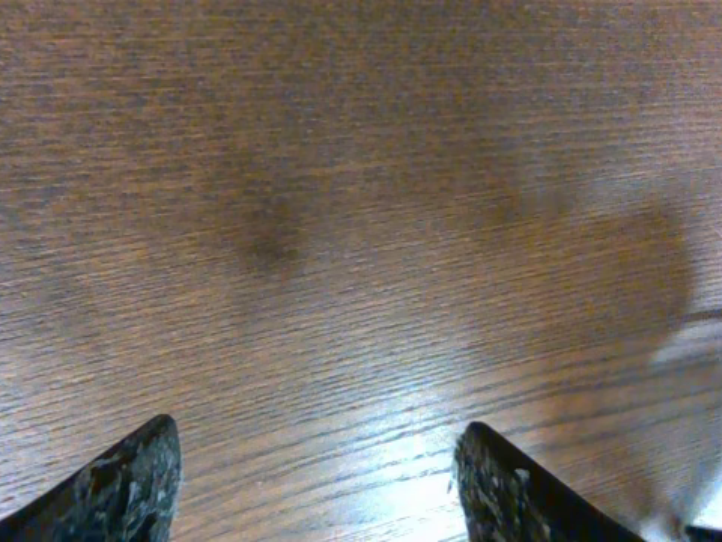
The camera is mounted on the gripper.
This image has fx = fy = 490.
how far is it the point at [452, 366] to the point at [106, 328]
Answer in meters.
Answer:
0.093 meters
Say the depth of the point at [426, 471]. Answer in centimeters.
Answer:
15.3 centimeters
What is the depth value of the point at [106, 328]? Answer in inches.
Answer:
4.2 inches
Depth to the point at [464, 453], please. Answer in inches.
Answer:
3.8 inches
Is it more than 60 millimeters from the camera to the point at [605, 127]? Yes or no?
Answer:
Yes
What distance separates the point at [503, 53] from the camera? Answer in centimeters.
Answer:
12.3 centimeters
